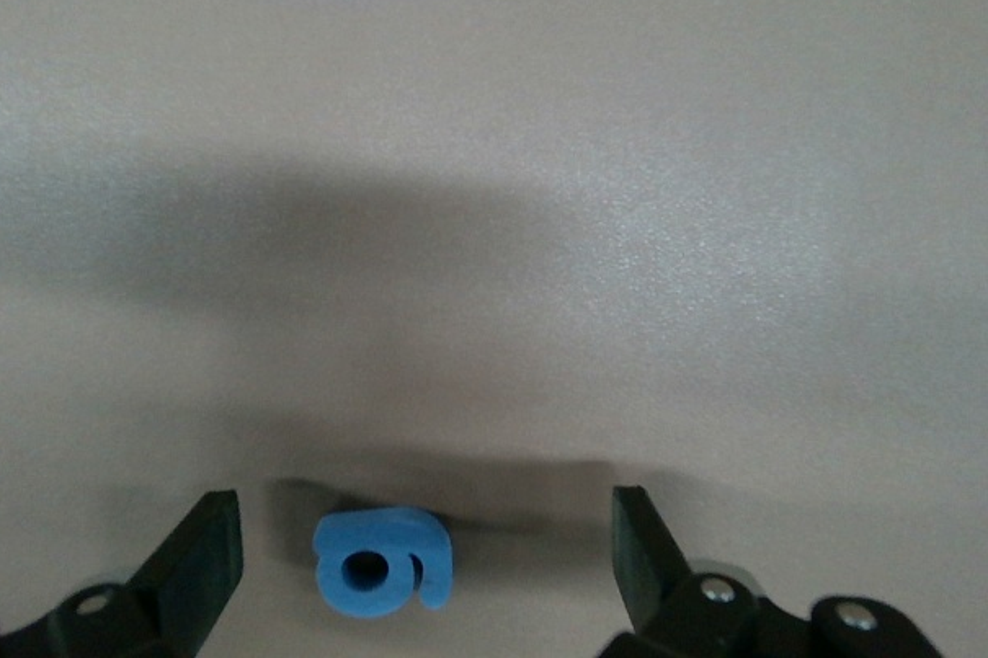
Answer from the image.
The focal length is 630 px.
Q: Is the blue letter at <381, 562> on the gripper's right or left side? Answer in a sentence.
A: Aligning the TCP with the blue letter at <381, 562> requires a shift to the left.
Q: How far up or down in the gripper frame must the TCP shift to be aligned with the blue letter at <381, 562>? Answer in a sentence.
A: In the eye-in-hand camera, the up/down gap between the gripper's aim and the blue letter at <381, 562> is 13 mm down.
